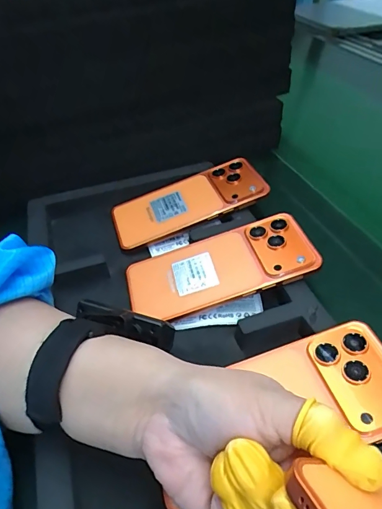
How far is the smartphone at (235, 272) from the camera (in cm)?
34.7
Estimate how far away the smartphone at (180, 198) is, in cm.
42.1
